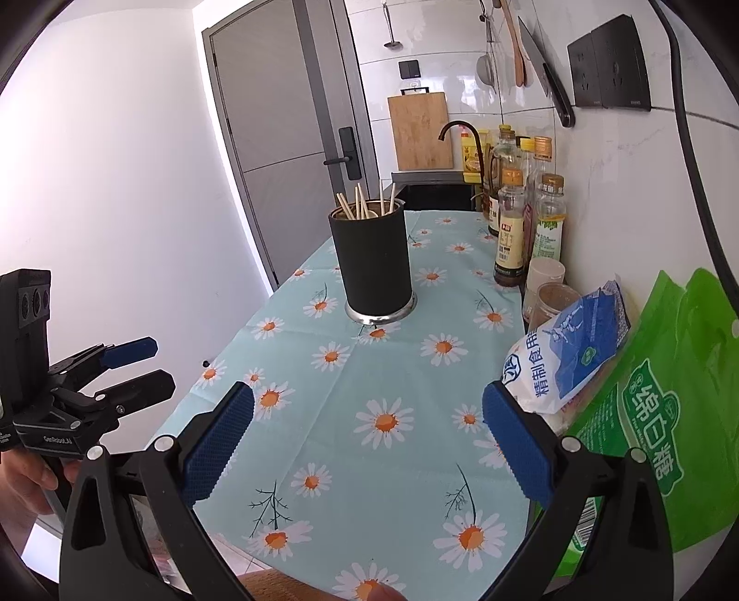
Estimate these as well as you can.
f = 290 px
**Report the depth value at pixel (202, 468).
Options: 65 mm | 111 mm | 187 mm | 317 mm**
65 mm

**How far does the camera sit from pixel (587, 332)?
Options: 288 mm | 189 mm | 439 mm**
189 mm

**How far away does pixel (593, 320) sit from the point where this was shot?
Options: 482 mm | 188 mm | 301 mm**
188 mm

